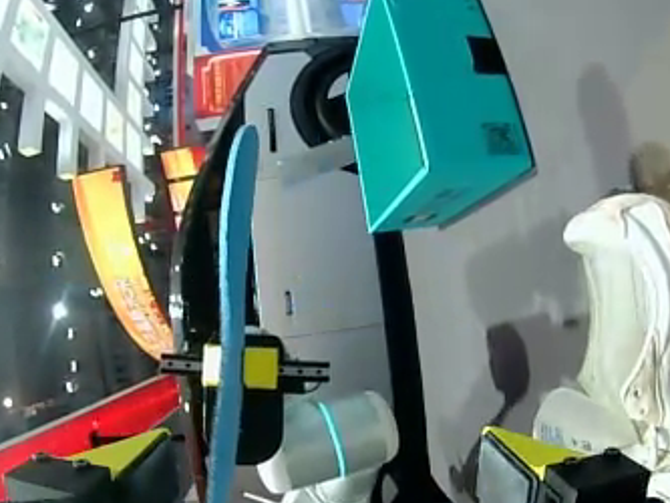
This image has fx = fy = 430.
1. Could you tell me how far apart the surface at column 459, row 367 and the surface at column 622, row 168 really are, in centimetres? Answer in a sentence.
The distance separating the surface at column 459, row 367 and the surface at column 622, row 168 is roughly 55.8 centimetres.
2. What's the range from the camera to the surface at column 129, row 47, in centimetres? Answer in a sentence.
From where the picture was taken, the surface at column 129, row 47 is about 699.7 centimetres away.
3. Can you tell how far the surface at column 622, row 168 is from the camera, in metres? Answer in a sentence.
The surface at column 622, row 168 sits 0.319 metres from the camera.
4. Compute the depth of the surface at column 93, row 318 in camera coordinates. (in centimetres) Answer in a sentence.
The range from the camera to the surface at column 93, row 318 is 657.3 centimetres.
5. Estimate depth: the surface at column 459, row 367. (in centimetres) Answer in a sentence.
The estimated depth of the surface at column 459, row 367 from the camera is 78.6 centimetres.
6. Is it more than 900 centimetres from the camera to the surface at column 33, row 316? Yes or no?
No.
